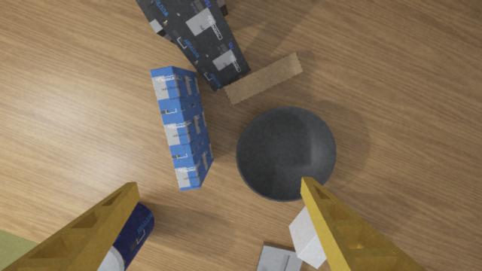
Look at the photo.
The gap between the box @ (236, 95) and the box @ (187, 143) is 1.6in.
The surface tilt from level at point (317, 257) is 0°.
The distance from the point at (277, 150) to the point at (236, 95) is 4.4in.
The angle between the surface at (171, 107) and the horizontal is 0°.
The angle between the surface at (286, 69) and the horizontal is 0°.
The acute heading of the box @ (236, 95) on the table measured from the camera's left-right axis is 26°.
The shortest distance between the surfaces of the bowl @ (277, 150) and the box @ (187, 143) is 1.6in.
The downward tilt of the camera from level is 78°.
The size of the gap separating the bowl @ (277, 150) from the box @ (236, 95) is 1.3in.
